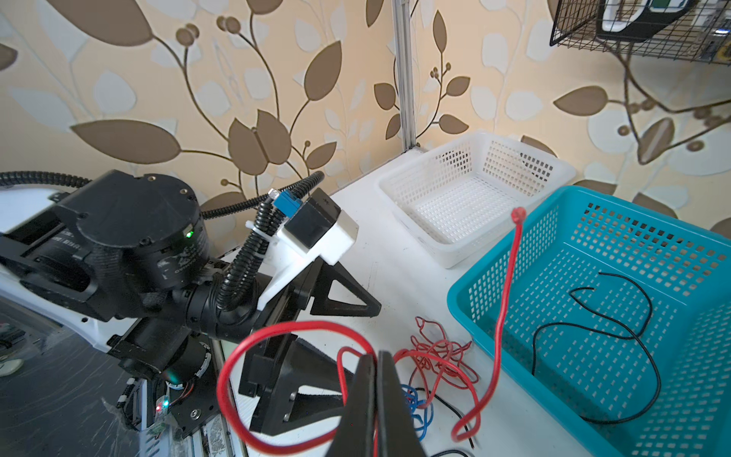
How far away from the viewer does the spot at pixel (172, 357) sit? (in mm) No need to be exact.
~378 mm
Check whether the distance from the camera to the spot at pixel (506, 41) is below 340 mm. (Y/N)
N
Work out how far the spot at pixel (506, 41) is from the spot at pixel (232, 130). (in mm) No need to be exact.
~610 mm
How do the spot at pixel (248, 369) and the spot at pixel (544, 296) compare, which is closer to the camera?
the spot at pixel (248, 369)
Going by depth from the camera, is the spot at pixel (458, 186) the nearer one relative to the spot at pixel (232, 130)? (Y/N)
N
distance camera the spot at pixel (353, 15)
(in mm) No need to be exact.
~632 mm
